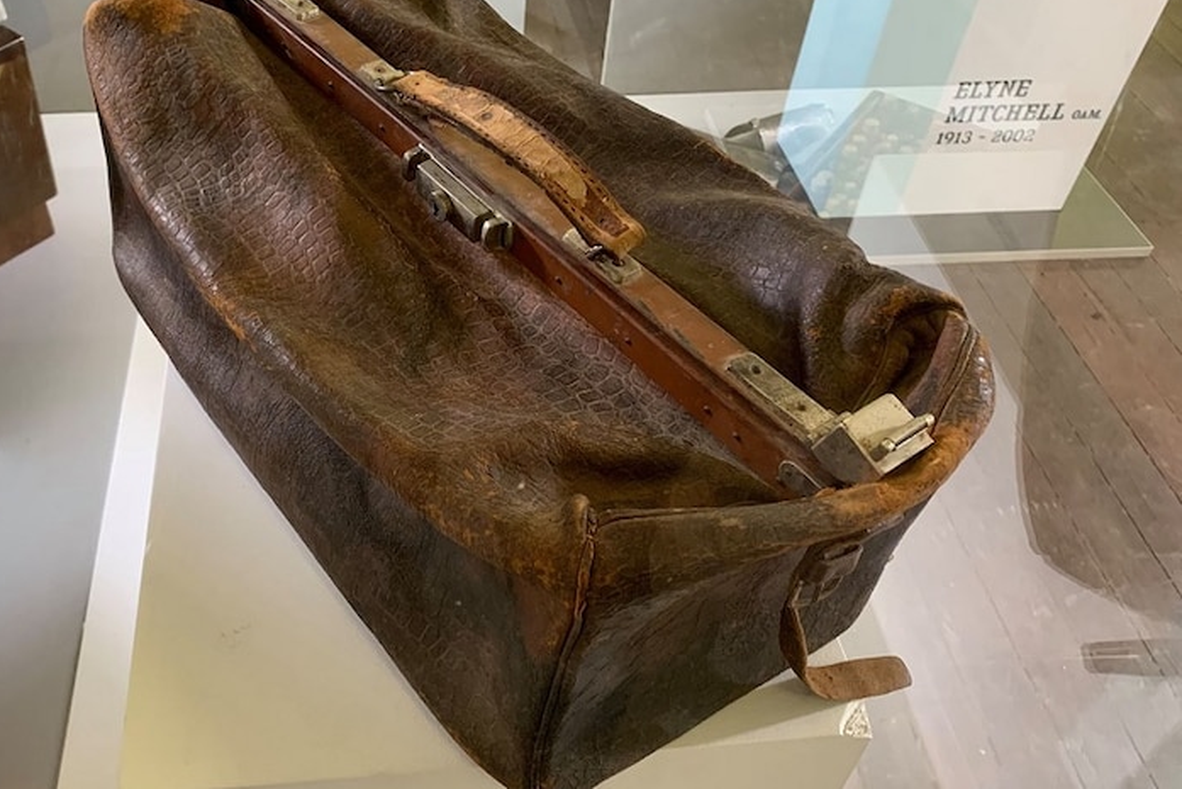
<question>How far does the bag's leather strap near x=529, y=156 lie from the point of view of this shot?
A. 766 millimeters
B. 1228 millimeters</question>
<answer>A</answer>
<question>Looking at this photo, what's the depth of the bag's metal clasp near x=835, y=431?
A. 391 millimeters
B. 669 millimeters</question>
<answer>B</answer>
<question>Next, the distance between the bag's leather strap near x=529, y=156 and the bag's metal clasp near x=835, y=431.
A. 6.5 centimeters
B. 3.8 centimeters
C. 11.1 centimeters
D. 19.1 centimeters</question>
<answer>D</answer>
